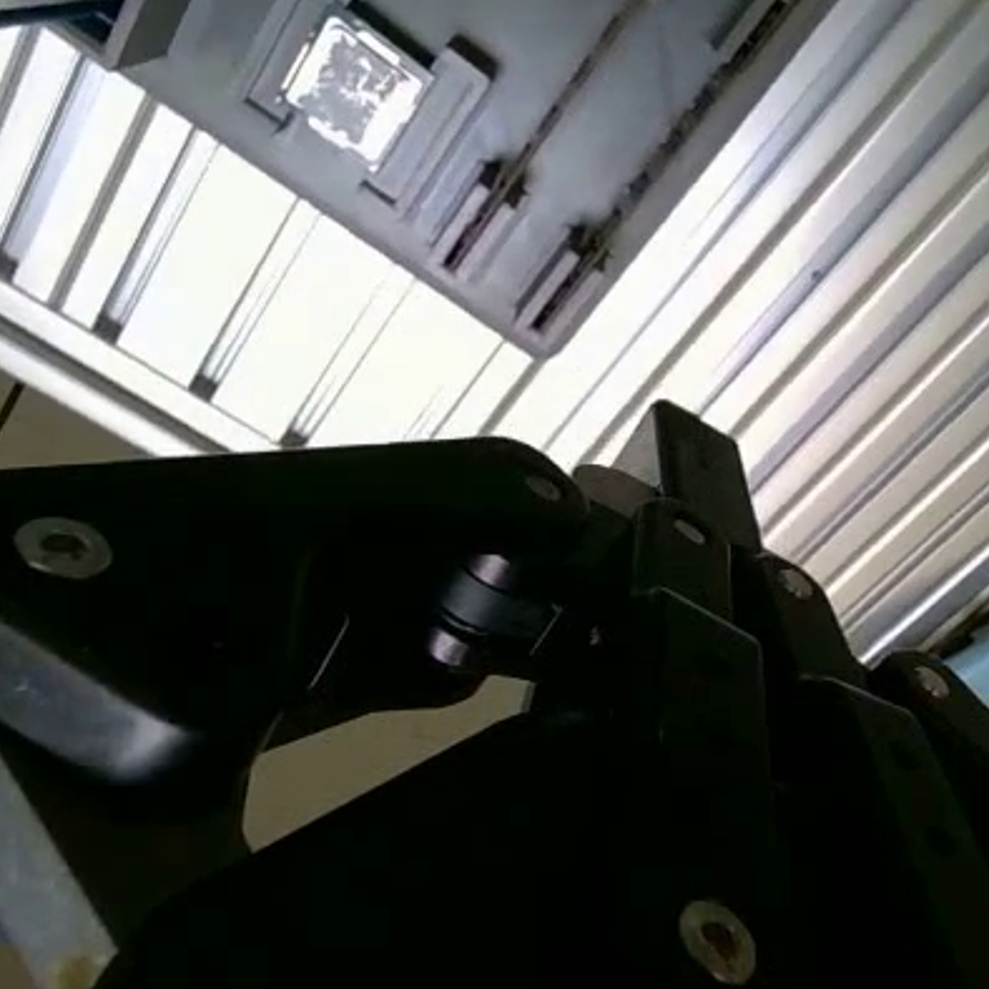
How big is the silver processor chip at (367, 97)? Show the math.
Physical size ≈ 3.6 cm
Edges: (303, 53), (404, 123)
Size in pixels = √((404 − 303)² + (123 − 53)²) = 123 px
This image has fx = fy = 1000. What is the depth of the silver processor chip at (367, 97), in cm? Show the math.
Distance = focal length × physical size / size in pixels = 1000 × 3.6 / 123 = 29.3 cm
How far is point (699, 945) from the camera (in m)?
0.063
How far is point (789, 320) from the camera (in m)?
0.368
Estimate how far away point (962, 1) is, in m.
0.312
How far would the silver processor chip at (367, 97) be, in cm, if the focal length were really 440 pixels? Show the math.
Distance = focal length × physical size / size in pixels = 440 × 3.6 / 123 = 12.9 cm
